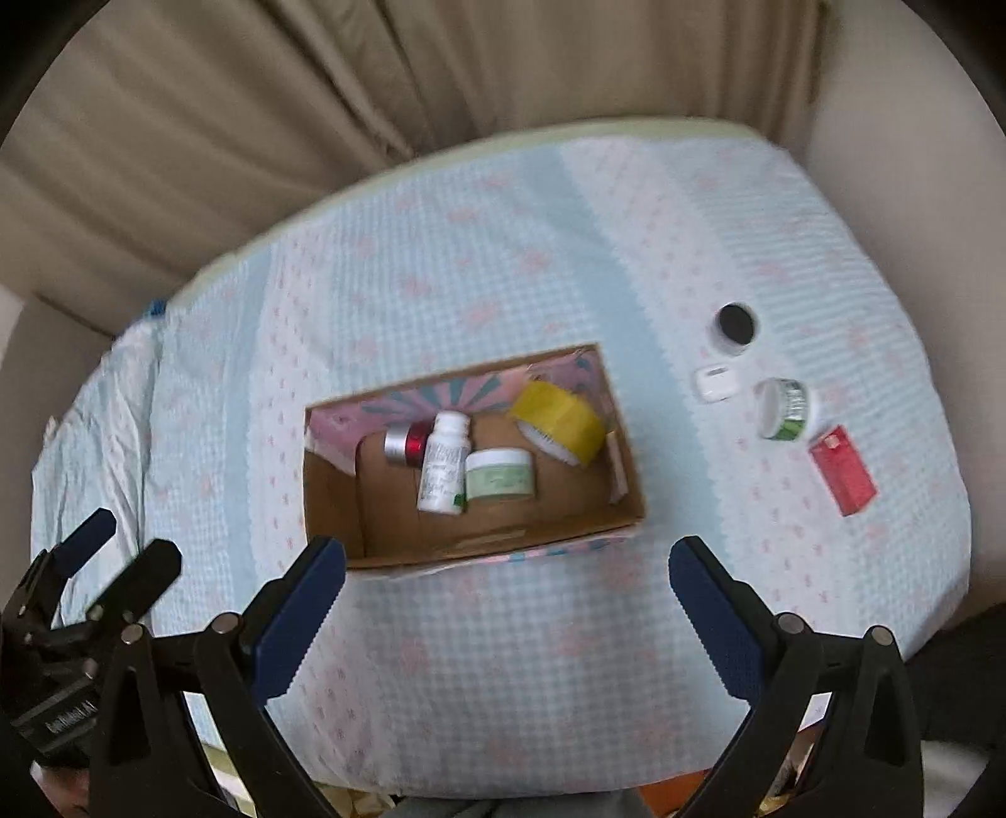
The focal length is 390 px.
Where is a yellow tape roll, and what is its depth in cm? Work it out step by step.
Location: (559, 418)
Endpoints: (520, 392), (600, 451)
Size in pixels = √((600 − 520)² + (451 − 392)²) = 99 px
Actual size ≈ 9.1 cm
Depth = focal length × actual size ÷ size in pixels = 390 × 9.1 ÷ 99 = 35.8 cm
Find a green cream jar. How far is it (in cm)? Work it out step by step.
Location: (499, 474)
Endpoints: (465, 477), (533, 471)
Size in pixels = √((533 − 465)² + (477 − 471)²) = 68 px
Actual size ≈ 6.7 cm
Depth = focal length × actual size ÷ size in pixels = 390 × 6.7 ÷ 68 = 38.4 cm
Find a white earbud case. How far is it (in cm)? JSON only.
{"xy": [717, 382], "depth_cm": 39.6}
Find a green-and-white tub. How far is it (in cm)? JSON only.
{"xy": [783, 409], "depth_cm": 32.8}
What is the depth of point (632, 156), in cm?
52.1
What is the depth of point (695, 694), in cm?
30.8
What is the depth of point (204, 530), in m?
0.473
